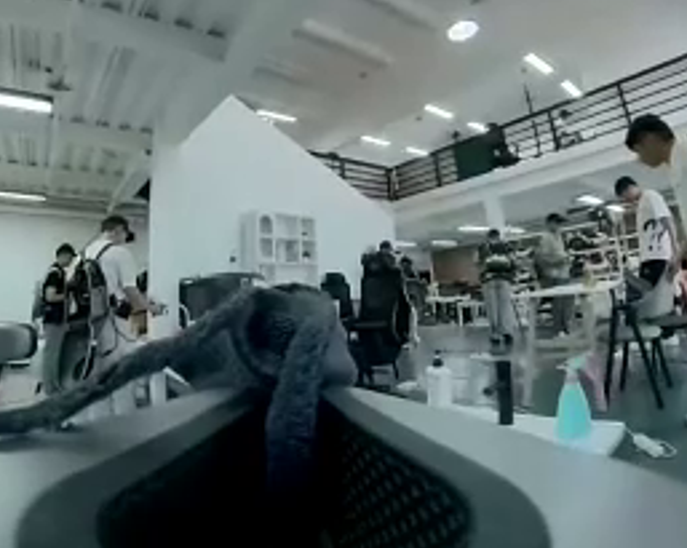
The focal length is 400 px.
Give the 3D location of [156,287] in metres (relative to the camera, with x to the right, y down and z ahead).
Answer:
(-1.773, 0.172, 3.633)

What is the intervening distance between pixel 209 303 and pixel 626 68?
681.3 cm

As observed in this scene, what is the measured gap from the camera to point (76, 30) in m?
1.791

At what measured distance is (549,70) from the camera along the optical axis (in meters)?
6.177

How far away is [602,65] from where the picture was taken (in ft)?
17.868

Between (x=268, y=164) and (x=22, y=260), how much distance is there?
13.405ft

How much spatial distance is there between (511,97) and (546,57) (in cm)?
101.0

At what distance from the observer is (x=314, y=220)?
5.523 metres

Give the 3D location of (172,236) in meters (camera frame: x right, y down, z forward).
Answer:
(-1.684, -0.334, 3.752)

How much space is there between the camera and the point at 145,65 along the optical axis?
103.46 inches

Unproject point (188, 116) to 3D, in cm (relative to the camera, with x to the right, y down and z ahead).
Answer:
(-132.5, -132.6, 309.5)

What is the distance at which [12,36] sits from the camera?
192.2cm

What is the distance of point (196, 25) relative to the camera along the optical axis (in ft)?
7.252

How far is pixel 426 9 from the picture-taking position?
6.754 m

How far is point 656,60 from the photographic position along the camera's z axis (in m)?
4.817

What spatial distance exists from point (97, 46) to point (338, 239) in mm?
4107
